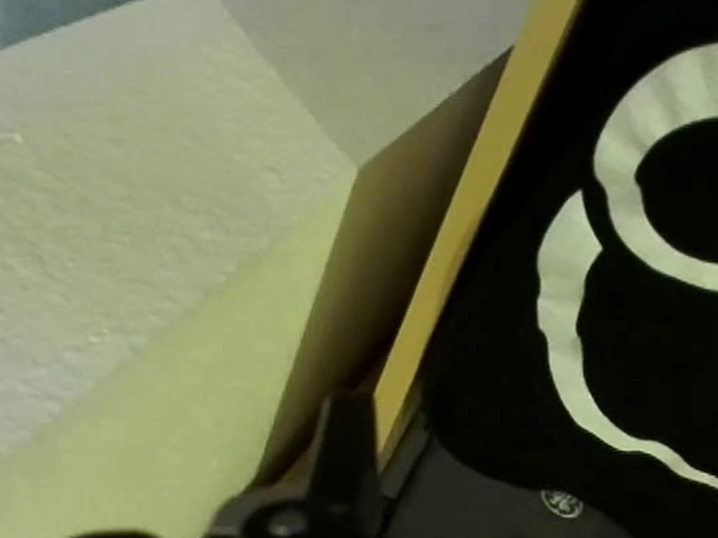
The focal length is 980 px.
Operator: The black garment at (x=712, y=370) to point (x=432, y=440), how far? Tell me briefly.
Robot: 14.0cm or so.
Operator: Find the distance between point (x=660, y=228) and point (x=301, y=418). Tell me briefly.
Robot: Around 23.3cm.
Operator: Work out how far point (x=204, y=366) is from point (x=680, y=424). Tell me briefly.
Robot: 15.9cm or so.
